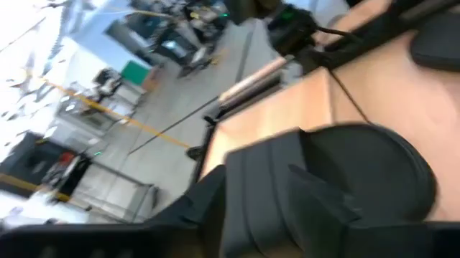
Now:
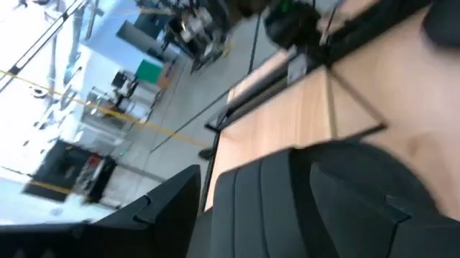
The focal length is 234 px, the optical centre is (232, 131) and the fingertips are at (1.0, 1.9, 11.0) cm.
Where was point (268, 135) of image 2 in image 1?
[268, 126]
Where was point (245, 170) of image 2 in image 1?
[254, 149]
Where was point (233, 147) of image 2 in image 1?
[230, 139]
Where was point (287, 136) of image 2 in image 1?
[290, 126]
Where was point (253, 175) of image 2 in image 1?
[264, 154]
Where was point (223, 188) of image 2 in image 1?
[233, 165]
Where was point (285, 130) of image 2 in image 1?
[286, 120]
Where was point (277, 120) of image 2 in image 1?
[279, 112]
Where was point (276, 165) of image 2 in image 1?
[288, 142]
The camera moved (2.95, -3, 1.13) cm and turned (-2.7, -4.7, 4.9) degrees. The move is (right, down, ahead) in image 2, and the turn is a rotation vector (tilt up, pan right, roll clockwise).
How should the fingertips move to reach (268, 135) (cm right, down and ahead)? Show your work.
Same point in image 1: (268, 126)
Lens distortion: small
Without the rotation = (268, 126) rotated by (2.7, 4.7, -4.9) degrees = (287, 111)
Shift in y = 111 - 135 = -24 px
Pixels from centre = 111 - 131 = -20 px
Depth = (focal length * move down - pixels from centre * move ahead) / shift = (234 * (-3) - (-20) * 1.13) / (-24) = (-702 - (-22.6)) / (-24) = -679.4 / (-24) = 28.3 cm
Right of the camera = (x - centre x) * depth / focal length = (268 - 232) * 28.3 / 234 = 4.4 cm
Down from the camera = (y - centre y) * depth / focal length = (135 - 131) * 28.3 / 234 = 0.5 cm
From the fingertips = (right, down, depth) - fingertips = (4.4, 0.5, 28.3) - (1.0, 1.9, 11.0) = (3.4, -1.4, 17.3) cm
Would closing now pinch that exact spot? no
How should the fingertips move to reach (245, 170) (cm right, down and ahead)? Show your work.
Same point in image 1: (254, 149)
Lens distortion: small
Without the rotation = (254, 149) rotated by (2.7, 4.7, -4.9) degrees = (274, 135)
Shift in y = 135 - 170 = -35 px
Pixels from centre = 135 - 131 = 4 px
Depth = (focal length * move down - pixels from centre * move ahead) / shift = (234 * (-3) - 4 * 1.13) / (-35) = (-702 - 4.52) / (-35) = -706.52 / (-35) = 20.2 cm
Right of the camera = (x - centre x) * depth / focal length = (245 - 232) * 20.2 / 234 = 1.1 cm
Down from the camera = (y - centre y) * depth / focal length = (170 - 131) * 20.2 / 234 = 3.4 cm
From the fingertips = (right, down, depth) - fingertips = (1.1, 3.4, 20.2) - (1.0, 1.9, 11.0) = (0.1, 1.5, 9.2) cm
Would closing now pinch that exact spot? no
